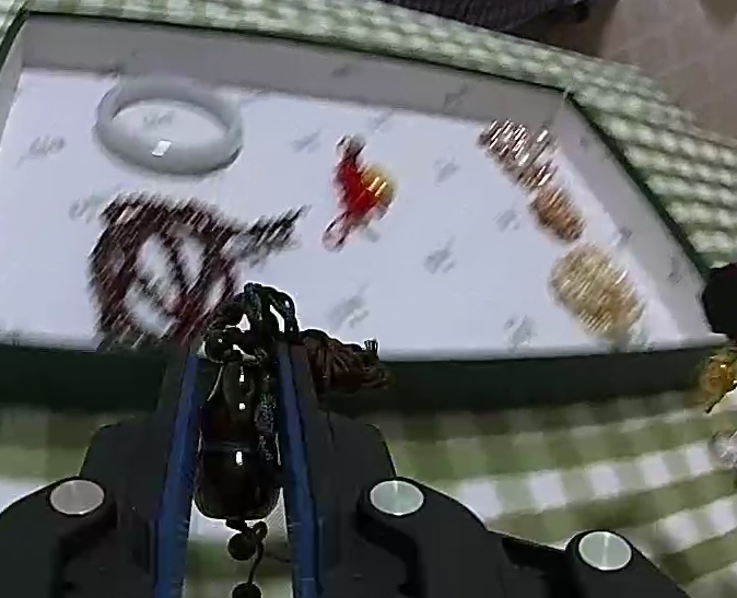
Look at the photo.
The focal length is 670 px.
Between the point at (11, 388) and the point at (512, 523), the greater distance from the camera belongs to the point at (512, 523).
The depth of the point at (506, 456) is 23.5 centimetres.
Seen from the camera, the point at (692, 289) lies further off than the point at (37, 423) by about 13.3 centimetres.
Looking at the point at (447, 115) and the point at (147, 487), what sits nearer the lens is the point at (147, 487).
